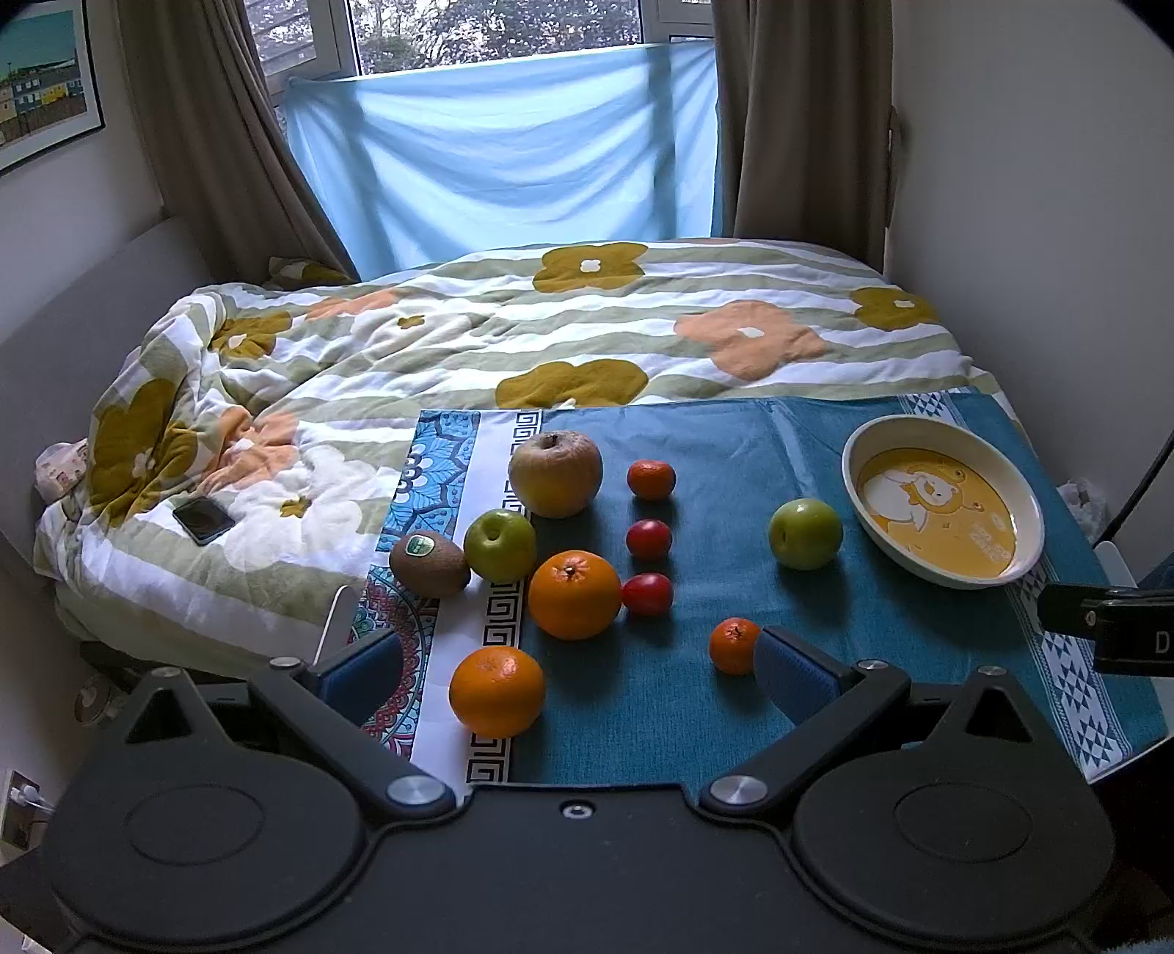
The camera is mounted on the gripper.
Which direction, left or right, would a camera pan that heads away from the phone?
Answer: right
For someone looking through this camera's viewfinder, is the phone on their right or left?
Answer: left
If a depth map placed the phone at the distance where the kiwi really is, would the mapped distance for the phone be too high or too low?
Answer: too low
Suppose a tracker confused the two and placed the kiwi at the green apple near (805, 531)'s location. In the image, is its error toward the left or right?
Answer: right
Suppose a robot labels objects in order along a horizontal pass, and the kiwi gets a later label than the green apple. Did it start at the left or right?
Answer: right
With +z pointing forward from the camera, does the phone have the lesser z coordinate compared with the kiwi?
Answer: no
